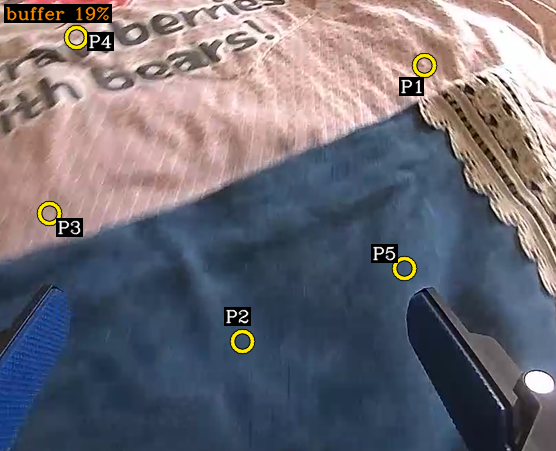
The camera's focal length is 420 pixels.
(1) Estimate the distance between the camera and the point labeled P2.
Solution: 12.8 cm
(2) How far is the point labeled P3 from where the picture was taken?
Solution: 14.4 cm
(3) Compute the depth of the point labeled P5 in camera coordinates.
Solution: 14.7 cm
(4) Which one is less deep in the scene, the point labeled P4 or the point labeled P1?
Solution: the point labeled P4
